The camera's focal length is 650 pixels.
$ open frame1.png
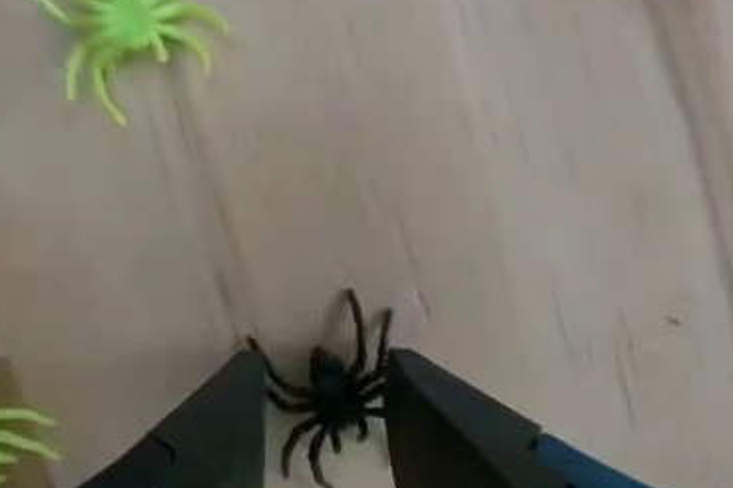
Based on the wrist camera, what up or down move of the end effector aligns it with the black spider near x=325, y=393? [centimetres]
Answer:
0.5 centimetres down.
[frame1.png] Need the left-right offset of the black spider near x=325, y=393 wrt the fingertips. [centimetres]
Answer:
0.2 centimetres to the left.
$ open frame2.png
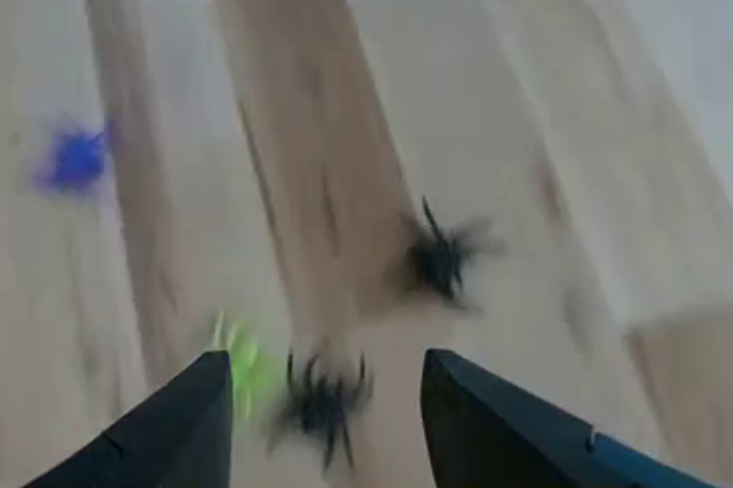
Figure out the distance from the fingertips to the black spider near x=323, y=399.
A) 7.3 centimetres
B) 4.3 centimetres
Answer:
A)
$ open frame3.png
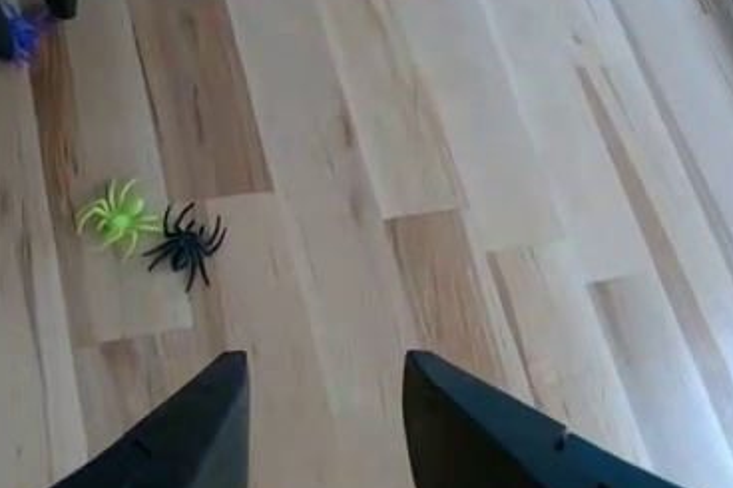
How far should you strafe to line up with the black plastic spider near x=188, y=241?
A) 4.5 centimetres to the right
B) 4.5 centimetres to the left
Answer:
B)
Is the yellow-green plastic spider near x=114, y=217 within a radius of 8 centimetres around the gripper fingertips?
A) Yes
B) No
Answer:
B)
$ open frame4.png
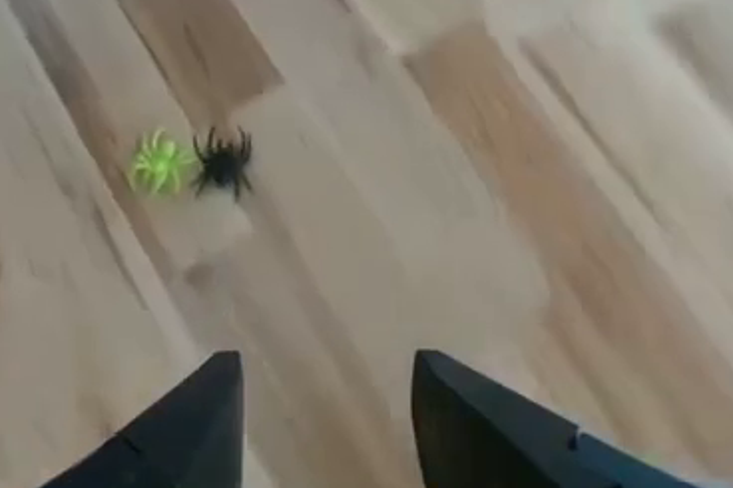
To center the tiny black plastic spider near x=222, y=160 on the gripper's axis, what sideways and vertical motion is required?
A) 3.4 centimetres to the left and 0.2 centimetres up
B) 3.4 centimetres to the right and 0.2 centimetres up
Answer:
A)
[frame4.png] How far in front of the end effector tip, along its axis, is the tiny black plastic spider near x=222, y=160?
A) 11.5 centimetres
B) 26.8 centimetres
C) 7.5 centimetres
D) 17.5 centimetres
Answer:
D)
